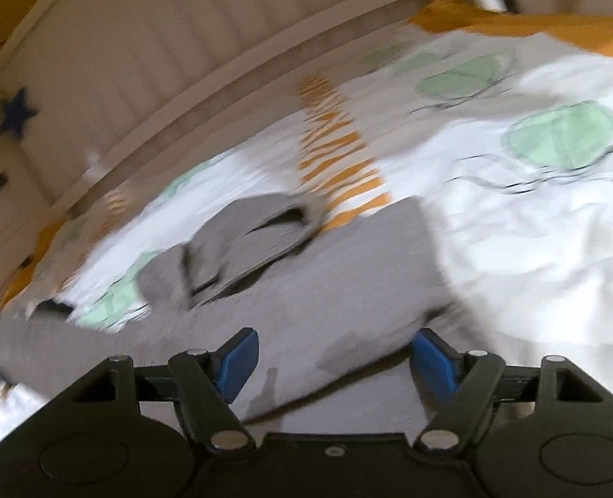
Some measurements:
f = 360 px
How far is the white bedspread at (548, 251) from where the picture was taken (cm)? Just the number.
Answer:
15.5
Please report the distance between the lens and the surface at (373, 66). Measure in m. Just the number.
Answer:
0.821
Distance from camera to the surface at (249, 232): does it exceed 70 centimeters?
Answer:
No
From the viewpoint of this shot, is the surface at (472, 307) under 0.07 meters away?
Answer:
No
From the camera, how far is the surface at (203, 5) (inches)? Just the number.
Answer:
38.6
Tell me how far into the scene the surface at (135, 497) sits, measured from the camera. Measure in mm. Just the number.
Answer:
40
